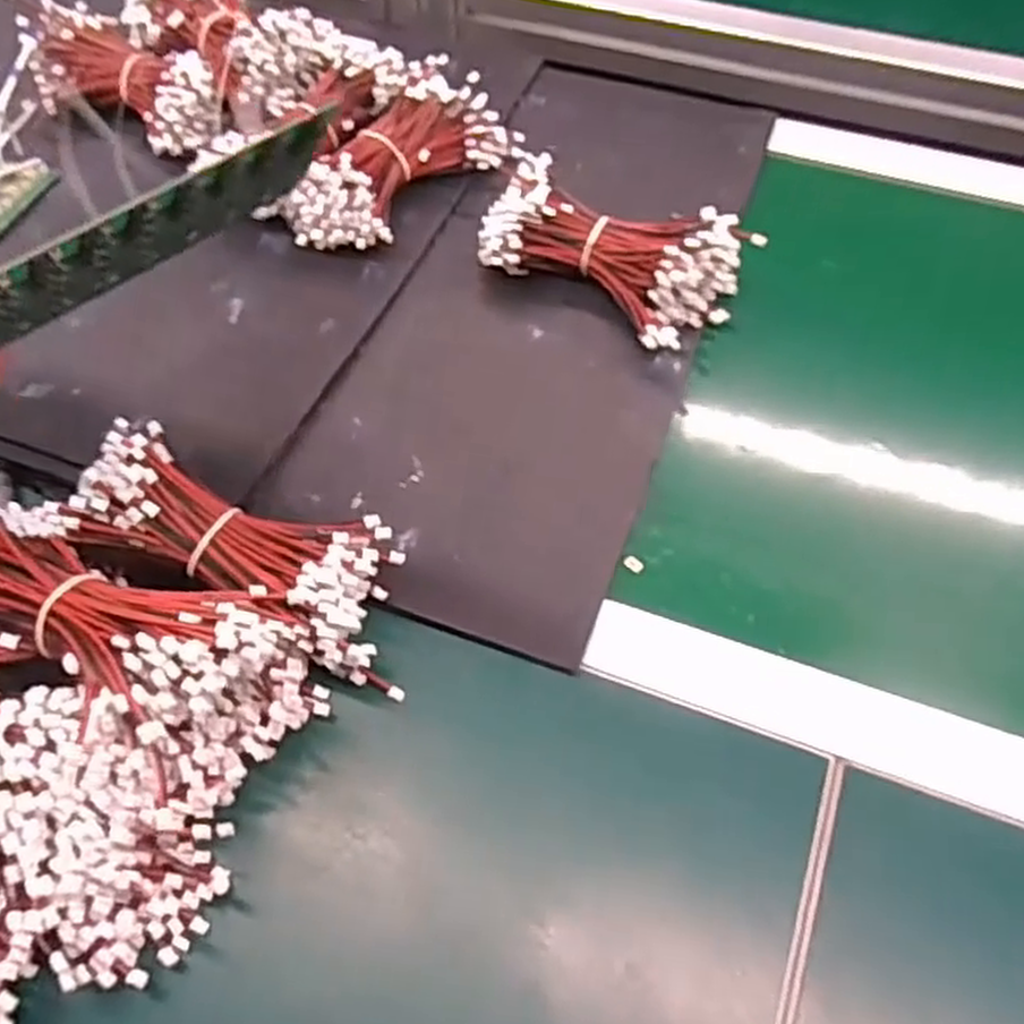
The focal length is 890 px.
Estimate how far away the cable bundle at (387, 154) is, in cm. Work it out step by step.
Edges: (297, 245), (477, 73)
Real size ~ 17.4 cm
Size in the image = sqrt((477 - 297)**2 + (245 - 73)**2) = 249 px
Depth = focal length * real size / size in the image = 890 * 17.4 / 249 = 62.2 cm
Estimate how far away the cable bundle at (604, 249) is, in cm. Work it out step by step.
Edges: (493, 200), (730, 318)
Real size ~ 17.0 cm
Size in the image = sqrt((730 - 493)**2 + (318 - 200)**2) = 265 px
Depth = focal length * real size / size in the image = 890 * 17.0 / 265 = 57.1 cm
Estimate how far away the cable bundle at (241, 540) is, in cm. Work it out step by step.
Edges: (87, 466), (387, 595)
Real size ~ 16.7 cm
Size in the image = sqrt((387 - 87)**2 + (595 - 466)**2) = 327 px
Depth = focal length * real size / size in the image = 890 * 16.7 / 327 = 45.5 cm
